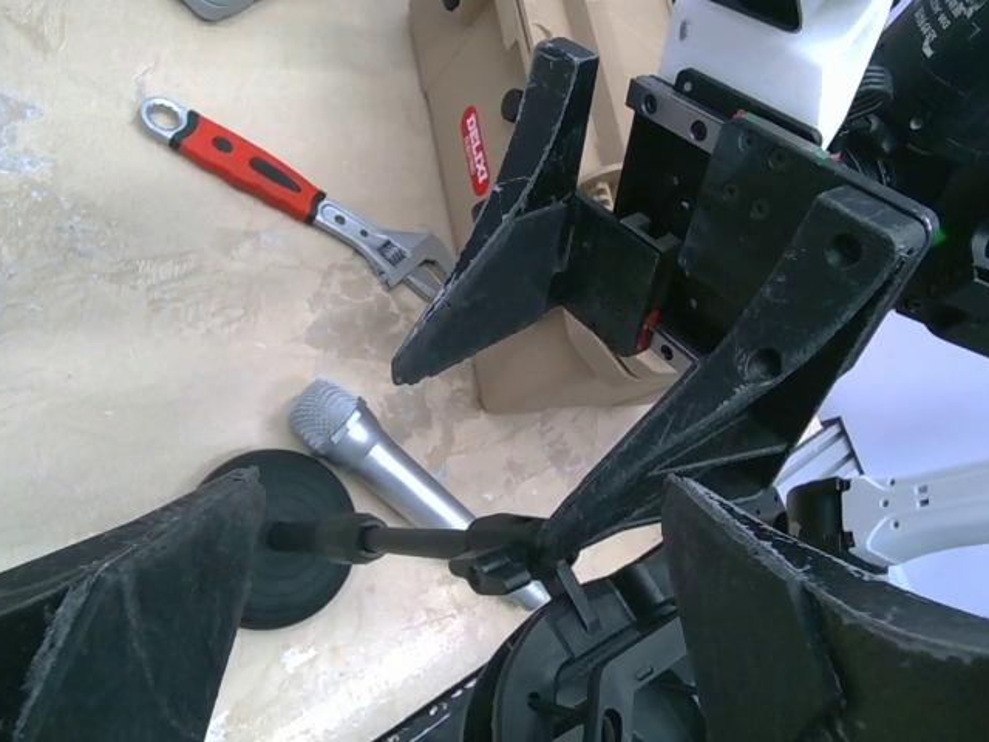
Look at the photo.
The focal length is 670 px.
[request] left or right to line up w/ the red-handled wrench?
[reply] left
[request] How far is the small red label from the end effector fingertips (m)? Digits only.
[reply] 0.45
